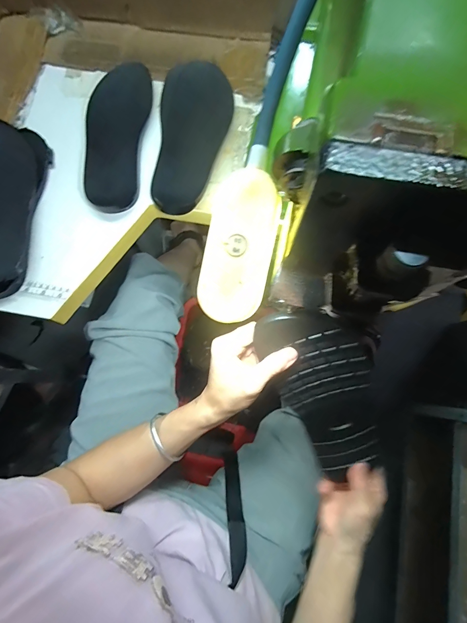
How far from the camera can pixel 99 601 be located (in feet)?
0.719

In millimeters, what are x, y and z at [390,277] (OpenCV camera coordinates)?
(61, -13, 118)

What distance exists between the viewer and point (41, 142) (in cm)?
48.3

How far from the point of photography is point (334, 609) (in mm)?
363

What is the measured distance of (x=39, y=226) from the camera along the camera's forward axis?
17.76 inches

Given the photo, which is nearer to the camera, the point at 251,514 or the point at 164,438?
the point at 164,438

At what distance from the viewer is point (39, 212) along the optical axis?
45.5 centimetres

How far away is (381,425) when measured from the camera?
3.168 ft

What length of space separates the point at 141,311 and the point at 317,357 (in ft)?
1.125

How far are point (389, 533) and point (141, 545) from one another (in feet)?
2.937

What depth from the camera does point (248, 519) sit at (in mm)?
463

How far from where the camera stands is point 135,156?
48.7 cm

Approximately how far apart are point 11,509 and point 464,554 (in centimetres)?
85.8

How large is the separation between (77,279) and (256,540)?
468mm

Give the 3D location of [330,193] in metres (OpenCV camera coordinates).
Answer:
(0.032, -0.039, 0.099)

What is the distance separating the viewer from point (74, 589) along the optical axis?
0.712 ft

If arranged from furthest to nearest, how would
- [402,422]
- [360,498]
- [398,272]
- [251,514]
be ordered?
[402,422], [251,514], [360,498], [398,272]

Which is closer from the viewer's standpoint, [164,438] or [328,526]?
[164,438]

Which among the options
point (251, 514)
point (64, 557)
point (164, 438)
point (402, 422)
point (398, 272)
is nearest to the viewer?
point (398, 272)

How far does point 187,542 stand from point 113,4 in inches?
32.85

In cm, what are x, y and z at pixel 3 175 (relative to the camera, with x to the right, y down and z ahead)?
(-34.9, -20.7, 46.0)

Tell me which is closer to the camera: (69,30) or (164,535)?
(164,535)

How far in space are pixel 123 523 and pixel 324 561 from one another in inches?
10.33
